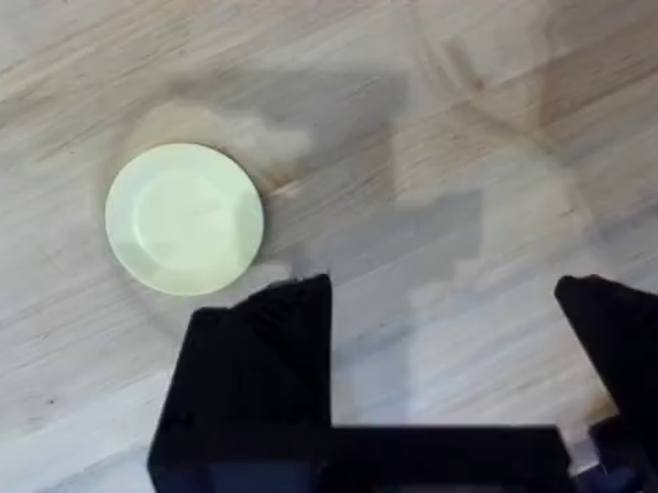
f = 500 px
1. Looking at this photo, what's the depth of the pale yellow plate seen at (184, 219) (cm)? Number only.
37.7
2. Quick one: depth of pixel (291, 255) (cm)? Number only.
39.7
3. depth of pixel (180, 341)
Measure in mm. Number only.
408
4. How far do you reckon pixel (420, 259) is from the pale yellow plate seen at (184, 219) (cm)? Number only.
18.9
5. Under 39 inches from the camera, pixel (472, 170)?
yes
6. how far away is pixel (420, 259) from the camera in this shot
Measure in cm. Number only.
40.8
